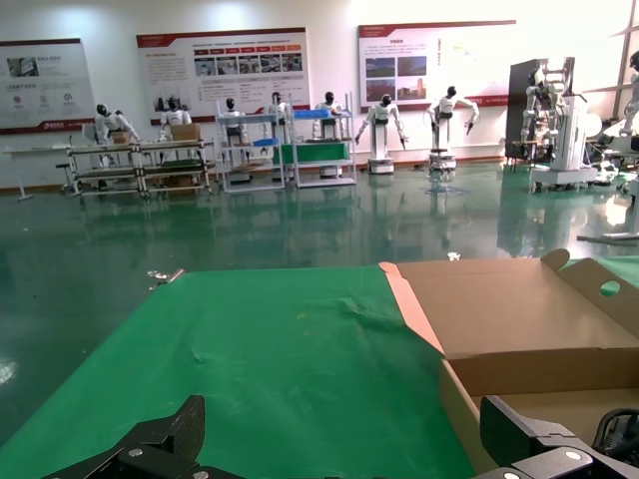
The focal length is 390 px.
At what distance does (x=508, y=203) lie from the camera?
4.034 m

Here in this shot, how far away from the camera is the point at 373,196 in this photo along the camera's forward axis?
4.538 meters

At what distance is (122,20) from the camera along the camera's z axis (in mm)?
5246

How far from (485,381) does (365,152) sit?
5690 mm

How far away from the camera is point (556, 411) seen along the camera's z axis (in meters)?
0.422

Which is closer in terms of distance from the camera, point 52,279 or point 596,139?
point 52,279

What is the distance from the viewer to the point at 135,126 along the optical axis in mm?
5638

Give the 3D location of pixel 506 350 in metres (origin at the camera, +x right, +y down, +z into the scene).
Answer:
(0.215, 0.128, 0.440)

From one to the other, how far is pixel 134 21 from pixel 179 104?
1.184 m

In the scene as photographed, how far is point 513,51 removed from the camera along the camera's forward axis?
5.629 meters

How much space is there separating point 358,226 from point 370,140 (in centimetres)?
264.5

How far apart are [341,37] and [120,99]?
128.83 inches

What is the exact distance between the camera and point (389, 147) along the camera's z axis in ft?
19.789

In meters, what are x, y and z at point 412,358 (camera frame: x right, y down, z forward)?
(0.130, 0.164, 0.529)

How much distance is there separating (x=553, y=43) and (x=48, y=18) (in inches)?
274.57

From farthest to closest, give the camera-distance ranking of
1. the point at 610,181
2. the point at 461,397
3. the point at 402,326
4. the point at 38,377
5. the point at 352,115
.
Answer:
1. the point at 352,115
2. the point at 610,181
3. the point at 38,377
4. the point at 402,326
5. the point at 461,397

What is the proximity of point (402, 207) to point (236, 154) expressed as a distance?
2557 millimetres

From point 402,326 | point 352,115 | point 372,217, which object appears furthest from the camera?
point 352,115

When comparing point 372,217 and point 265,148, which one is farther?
point 265,148

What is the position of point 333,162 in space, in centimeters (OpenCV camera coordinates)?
(22.7, -99.6, 518.5)

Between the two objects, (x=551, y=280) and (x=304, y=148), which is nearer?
(x=551, y=280)

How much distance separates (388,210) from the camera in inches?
156.62

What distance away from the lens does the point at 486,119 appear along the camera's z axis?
596.5 centimetres
